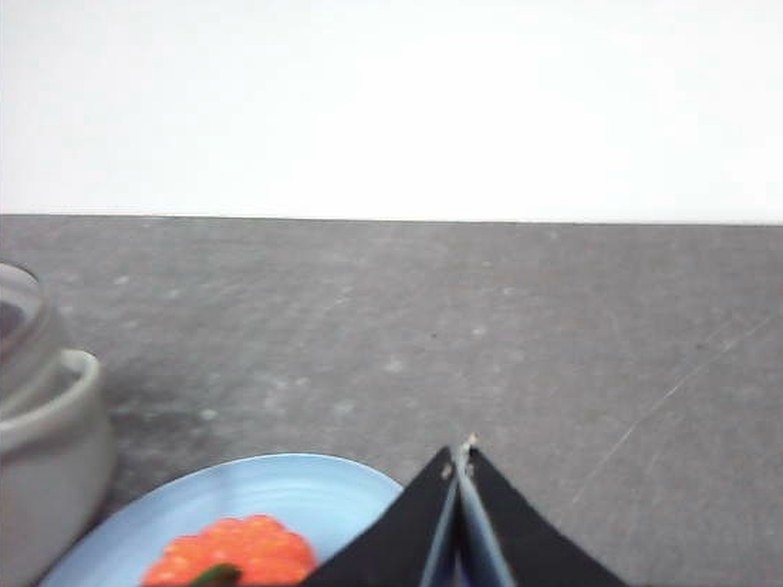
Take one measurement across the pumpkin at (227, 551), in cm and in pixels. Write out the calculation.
Real span ≈ 6.7 cm
Edges: (161, 553), (312, 549)
Apparent span = sqrt((312 - 161)^2 + (553 - 549)^2) = 151 px
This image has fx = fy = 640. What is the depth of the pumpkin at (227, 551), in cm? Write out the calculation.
Distance from the camera = focal length * real span / apparent span = 640 * 6.7 / 151 = 28.4 cm
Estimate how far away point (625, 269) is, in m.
0.657
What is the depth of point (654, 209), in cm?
76.0
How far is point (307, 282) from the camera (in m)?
0.668
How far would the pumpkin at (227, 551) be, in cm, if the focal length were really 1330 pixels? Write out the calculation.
Distance from the camera = focal length * real span / apparent span = 1330 * 6.7 / 151 = 59.0 cm
